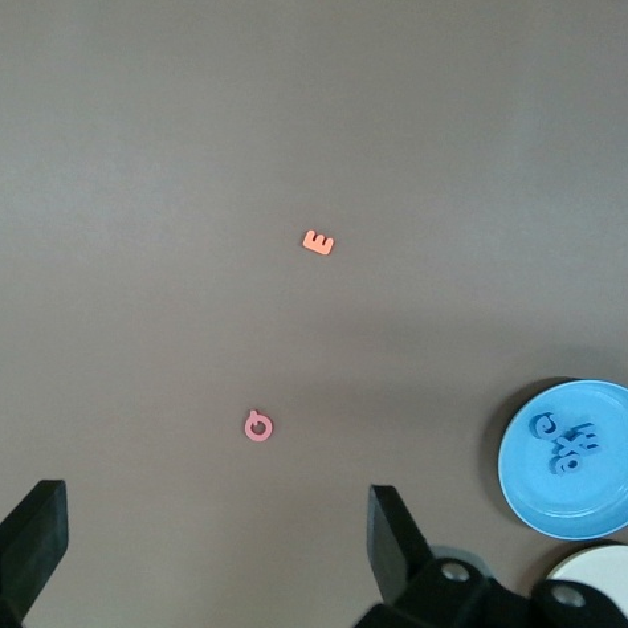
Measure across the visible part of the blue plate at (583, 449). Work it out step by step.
Real span ≈ 19.6 cm
Edges: (582, 380), (582, 538)
Apparent span = 538 - 380 = 158 px
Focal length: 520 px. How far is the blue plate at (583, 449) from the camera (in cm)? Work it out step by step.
Depth = focal length * real span / apparent span = 520 * 19.6 / 158 = 64.5 cm
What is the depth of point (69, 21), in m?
0.57
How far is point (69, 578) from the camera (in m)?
0.66
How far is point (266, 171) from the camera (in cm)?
59.0
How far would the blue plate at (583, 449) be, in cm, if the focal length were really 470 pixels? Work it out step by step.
Depth = focal length * real span / apparent span = 470 * 19.6 / 158 = 58.3 cm
